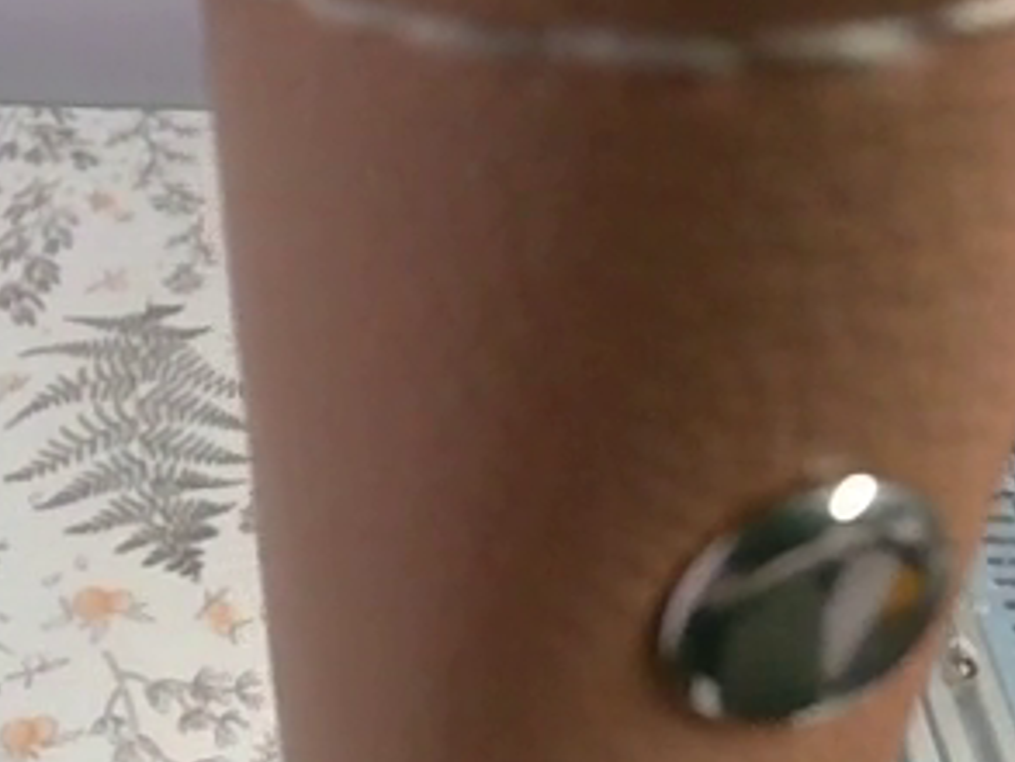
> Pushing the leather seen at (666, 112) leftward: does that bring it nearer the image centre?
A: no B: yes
B: yes
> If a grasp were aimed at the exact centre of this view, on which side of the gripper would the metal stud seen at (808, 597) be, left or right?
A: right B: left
A: right
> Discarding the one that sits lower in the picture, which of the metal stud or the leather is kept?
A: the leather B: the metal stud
A: the leather
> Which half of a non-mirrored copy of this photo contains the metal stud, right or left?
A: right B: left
A: right
